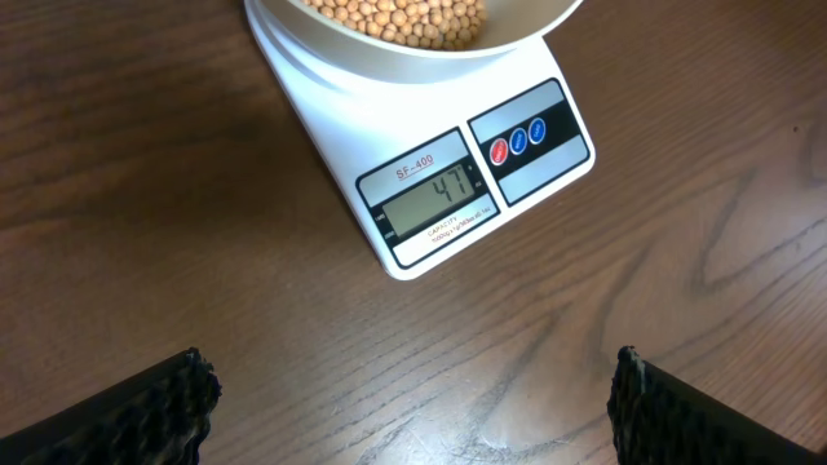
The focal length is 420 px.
Operator: quick check: the scale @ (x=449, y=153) left or right of the tool tip
Robot: right
Operator: Give me the range from the camera to the display. Answer in metres.
Robot: 0.231
Operator: Give the lateral move that would center the gripper on the display. Answer in metres. Use signs: + is left.
Robot: -0.017
Operator: Guess how far the scale is from the lens. Answer in metres.
Robot: 0.232
